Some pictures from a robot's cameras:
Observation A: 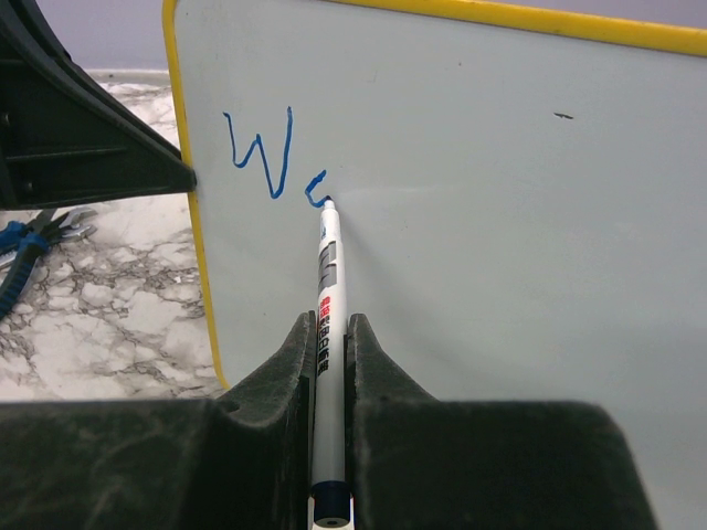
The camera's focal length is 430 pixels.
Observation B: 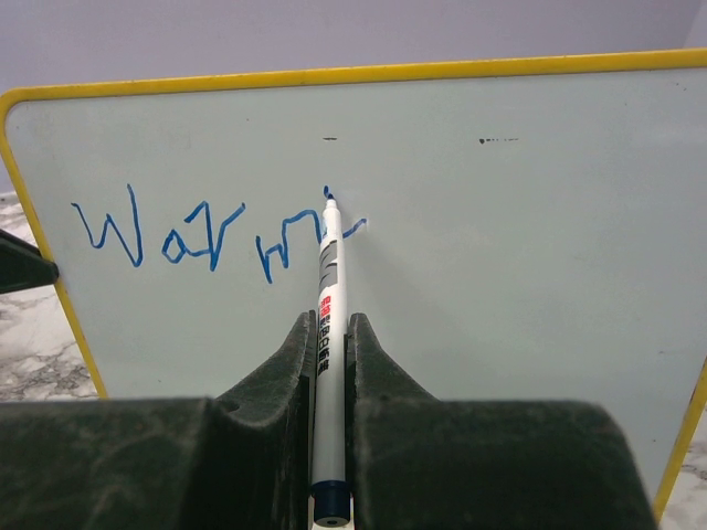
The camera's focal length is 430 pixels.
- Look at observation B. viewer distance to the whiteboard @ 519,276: 7.6 in
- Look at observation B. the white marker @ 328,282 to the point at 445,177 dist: 2.8 in
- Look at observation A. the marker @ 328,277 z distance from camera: 6.0 in
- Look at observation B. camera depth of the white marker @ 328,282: 5.9 in
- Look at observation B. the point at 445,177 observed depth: 7.2 in
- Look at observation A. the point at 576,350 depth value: 6.6 in
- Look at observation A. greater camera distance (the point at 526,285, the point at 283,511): The point at 526,285
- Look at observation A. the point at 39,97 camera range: 7.4 in
